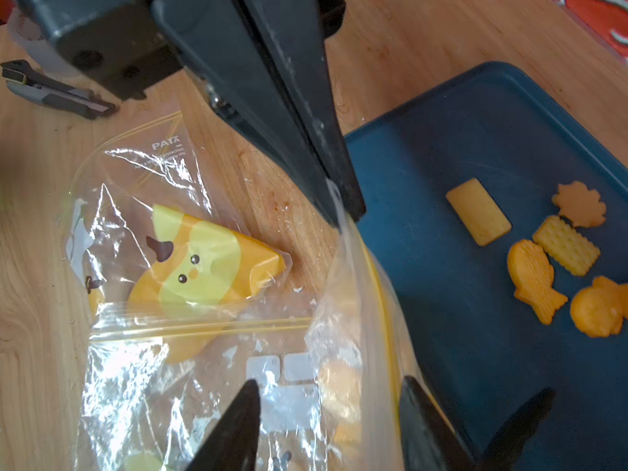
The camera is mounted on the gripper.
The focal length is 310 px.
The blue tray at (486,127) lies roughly 326 millimetres from the fingertips.
